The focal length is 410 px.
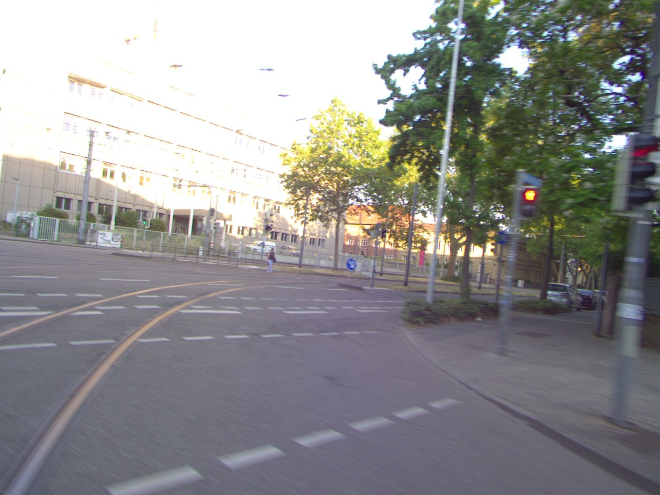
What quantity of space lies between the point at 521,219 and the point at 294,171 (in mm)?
27393

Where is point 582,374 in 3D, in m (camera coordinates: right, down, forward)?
(4.41, 2.14, 7.16)

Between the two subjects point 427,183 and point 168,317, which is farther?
point 427,183

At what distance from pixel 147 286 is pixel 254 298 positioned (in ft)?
10.9

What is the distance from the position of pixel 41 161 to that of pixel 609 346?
5668 cm

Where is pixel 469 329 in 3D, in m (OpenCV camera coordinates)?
(3.90, 2.22, 11.41)

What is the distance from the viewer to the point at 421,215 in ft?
145

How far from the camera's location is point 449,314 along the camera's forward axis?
1256cm

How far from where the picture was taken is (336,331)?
9.08 m

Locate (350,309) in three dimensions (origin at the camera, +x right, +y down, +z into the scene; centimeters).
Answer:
(65, 198, 1334)

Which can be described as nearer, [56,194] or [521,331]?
[521,331]

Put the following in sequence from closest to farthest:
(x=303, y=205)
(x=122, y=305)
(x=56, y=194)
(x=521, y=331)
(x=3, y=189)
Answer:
(x=122, y=305) → (x=521, y=331) → (x=303, y=205) → (x=3, y=189) → (x=56, y=194)

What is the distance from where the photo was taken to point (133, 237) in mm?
43313

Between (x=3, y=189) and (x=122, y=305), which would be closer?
(x=122, y=305)

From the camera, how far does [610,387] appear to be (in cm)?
632

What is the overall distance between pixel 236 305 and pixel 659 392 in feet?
29.2

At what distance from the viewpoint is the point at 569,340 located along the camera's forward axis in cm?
1094

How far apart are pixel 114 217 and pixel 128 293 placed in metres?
41.4

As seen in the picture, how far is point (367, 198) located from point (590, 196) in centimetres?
2926

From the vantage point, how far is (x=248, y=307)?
1092cm

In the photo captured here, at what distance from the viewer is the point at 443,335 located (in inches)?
400

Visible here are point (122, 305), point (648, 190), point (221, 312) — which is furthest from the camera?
point (221, 312)

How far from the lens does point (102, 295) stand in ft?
32.3
